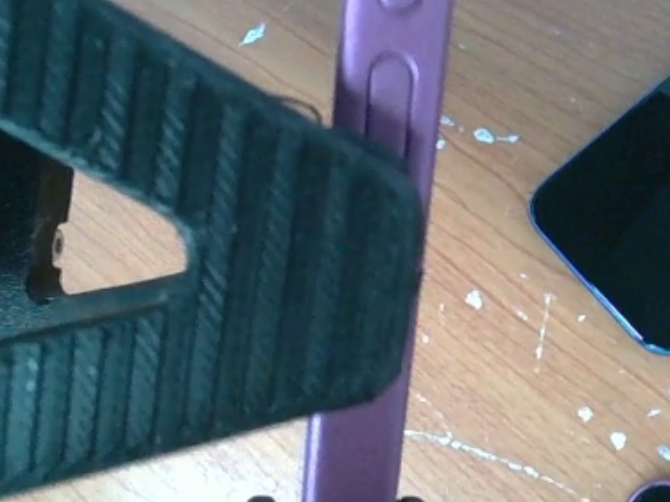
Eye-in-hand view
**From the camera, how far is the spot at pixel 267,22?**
12.0 inches

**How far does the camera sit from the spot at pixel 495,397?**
9.2 inches

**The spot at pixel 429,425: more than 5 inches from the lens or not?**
yes

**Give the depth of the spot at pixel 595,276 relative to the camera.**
8.9 inches

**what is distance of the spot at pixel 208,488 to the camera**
10.5 inches

